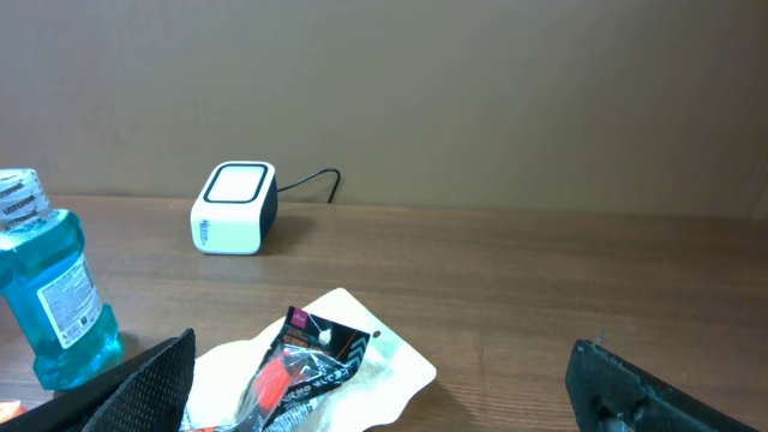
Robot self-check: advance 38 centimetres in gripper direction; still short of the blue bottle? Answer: no
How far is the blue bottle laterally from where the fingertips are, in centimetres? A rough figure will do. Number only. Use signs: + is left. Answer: 24
